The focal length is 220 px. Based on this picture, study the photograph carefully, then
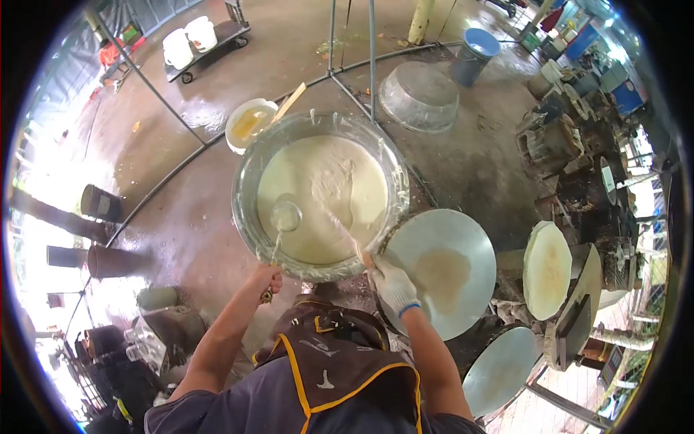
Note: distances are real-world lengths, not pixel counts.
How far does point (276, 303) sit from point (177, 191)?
1206 mm

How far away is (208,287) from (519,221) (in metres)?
2.602

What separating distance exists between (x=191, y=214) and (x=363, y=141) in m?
1.394

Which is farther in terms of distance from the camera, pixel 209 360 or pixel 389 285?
pixel 389 285

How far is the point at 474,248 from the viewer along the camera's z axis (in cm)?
60.1

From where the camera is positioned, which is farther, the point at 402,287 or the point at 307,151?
the point at 307,151

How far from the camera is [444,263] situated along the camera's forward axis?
57.6 cm

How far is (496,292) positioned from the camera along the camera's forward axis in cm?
94.6

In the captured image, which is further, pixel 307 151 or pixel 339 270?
pixel 307 151

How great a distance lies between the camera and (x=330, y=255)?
27.83 inches

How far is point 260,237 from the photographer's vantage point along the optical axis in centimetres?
68.9

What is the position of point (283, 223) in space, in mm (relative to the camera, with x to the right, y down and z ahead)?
(-201, 8, 659)

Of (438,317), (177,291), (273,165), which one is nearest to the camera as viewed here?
(438,317)

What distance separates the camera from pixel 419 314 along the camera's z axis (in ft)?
1.368

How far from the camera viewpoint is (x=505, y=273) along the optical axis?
2.669ft

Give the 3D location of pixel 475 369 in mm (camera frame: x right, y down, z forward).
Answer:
(428, 504, 531)

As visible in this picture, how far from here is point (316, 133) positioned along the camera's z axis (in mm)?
791

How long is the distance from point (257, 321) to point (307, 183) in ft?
3.526

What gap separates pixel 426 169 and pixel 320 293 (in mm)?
1159

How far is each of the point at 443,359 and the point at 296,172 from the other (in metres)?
0.724

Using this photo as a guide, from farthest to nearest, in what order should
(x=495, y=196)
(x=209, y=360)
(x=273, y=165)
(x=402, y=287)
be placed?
1. (x=495, y=196)
2. (x=273, y=165)
3. (x=402, y=287)
4. (x=209, y=360)

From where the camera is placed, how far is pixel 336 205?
2.483 ft

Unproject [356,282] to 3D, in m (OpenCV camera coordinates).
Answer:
(0.048, 0.392, 1.361)
